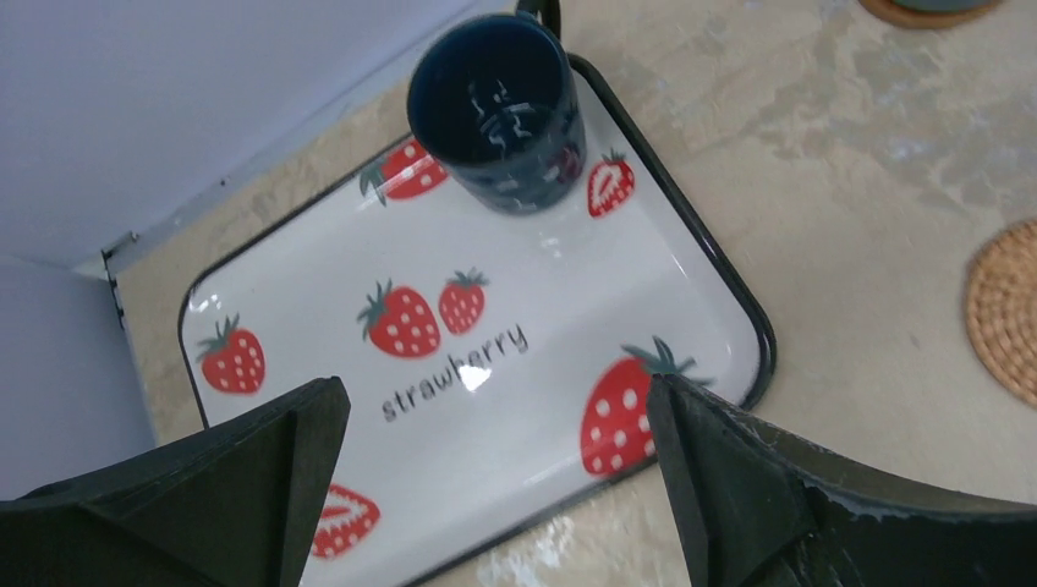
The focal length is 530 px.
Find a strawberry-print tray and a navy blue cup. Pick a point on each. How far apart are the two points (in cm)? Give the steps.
Strawberry-print tray: at (494, 323), depth ≈ 33.7 cm
Navy blue cup: at (494, 119), depth ≈ 32.9 cm
Gap across the image ≈ 12.8 cm
Depth gap = 33.7 − 32.9 = 0.8 cm
Total distance = √(gap across the image² + depth gap²) = √(12.8² + 0.8²) = 12.8 cm
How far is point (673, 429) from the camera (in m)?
0.133
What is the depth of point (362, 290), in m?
0.367
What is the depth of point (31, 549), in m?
0.055
